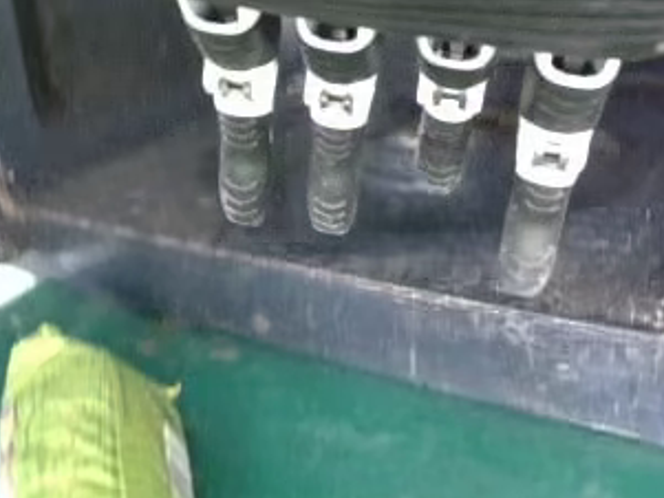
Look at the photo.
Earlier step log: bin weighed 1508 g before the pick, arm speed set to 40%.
<question>The sill at pixel (x=426, y=340) — depth? Tell me briefly.</question>
<answer>Estimated at 25.7 centimeters.</answer>
<question>depth check: the surface at (x=159, y=338) beyond the surface at (x=623, y=250)? Yes or no?</question>
<answer>Yes.</answer>
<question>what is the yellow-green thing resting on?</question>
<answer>It looks to be lying on the green surface.</answer>
<question>closer to camera: the surface at (x=259, y=406) or the surface at (x=159, y=274)? Answer in a sentence.</question>
<answer>The surface at (x=259, y=406) is closer.</answer>
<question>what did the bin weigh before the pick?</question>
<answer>The bin weighed 1508 g before the pick.</answer>
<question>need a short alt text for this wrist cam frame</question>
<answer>Robot hand's fingers above a worn dark surface</answer>
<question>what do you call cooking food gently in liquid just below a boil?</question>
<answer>Simmering</answer>
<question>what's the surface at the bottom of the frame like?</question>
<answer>It's a plain green surface with a few faint marks on it.</answer>
<question>The surface at (x=115, y=82) vs the surface at (x=155, y=472), which is nearer the lens? Answer in a sentence.</question>
<answer>The surface at (x=155, y=472) is closer to the camera.</answer>
